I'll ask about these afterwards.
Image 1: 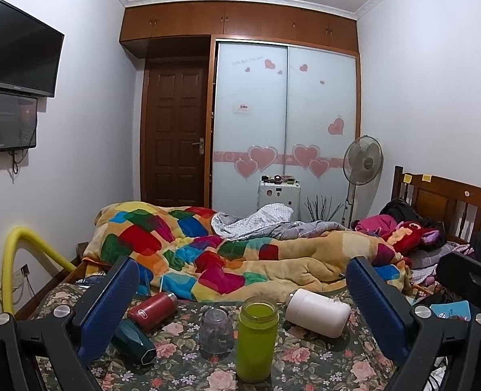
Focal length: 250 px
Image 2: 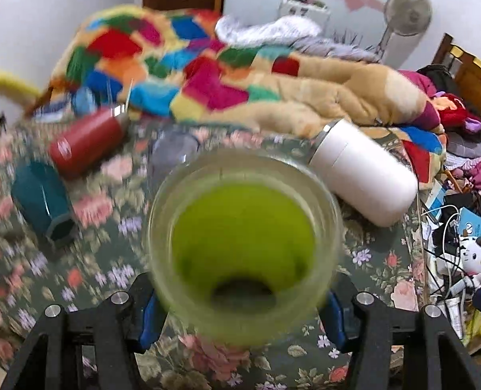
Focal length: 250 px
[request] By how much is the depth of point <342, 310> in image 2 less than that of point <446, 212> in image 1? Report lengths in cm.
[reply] 102.7 centimeters.
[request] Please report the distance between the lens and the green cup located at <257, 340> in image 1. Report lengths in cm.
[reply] About 32.3 centimeters.
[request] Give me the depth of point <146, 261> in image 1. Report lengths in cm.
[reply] About 83.8 centimeters.
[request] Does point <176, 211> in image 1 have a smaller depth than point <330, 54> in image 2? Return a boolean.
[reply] False
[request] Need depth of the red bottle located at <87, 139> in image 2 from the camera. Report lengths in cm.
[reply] About 27.0 centimeters.
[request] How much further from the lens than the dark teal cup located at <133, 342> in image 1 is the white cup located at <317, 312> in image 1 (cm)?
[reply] About 8.9 centimeters.
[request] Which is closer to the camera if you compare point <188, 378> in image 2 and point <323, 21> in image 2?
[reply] Point <188, 378> in image 2.
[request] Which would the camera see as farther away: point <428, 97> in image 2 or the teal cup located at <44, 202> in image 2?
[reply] Point <428, 97> in image 2.
